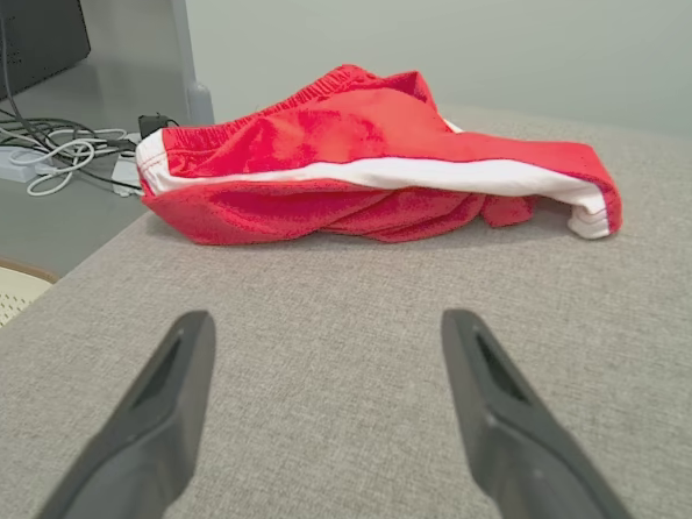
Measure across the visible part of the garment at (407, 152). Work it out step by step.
Physical size ≈ 24.9 cm
Opposite edges: (136, 157), (592, 150)
Size in pixels = sqrt((592 - 136)^2 + (157 - 150)^2) = 456 px
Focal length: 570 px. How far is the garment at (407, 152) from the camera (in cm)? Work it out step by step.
Distance from the camera = focal length * physical size / size in pixels = 570 * 24.9 / 456 = 31.1 cm
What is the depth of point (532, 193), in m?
0.274
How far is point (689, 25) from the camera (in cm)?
61.3
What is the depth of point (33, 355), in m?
0.257
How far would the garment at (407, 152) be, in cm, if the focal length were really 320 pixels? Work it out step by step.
Distance from the camera = focal length * physical size / size in pixels = 320 * 24.9 / 456 = 17.5 cm
